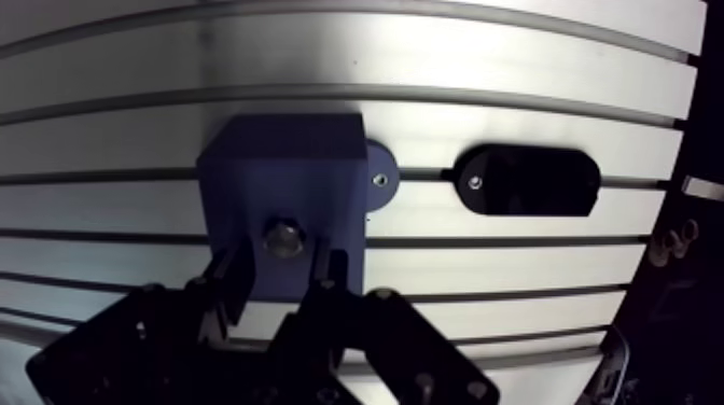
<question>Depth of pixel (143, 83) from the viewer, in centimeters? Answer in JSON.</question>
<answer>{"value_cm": 21.4}</answer>
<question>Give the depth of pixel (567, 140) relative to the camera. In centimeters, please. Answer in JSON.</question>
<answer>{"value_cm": 23.8}</answer>
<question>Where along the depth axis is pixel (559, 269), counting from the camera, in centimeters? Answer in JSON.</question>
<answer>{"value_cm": 29.0}</answer>
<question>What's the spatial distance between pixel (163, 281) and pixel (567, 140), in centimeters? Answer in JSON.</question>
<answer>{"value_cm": 30.4}</answer>
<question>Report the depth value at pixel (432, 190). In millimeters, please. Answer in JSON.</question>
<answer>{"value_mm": 255}</answer>
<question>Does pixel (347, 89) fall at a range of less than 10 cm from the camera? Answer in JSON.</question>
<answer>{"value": false}</answer>
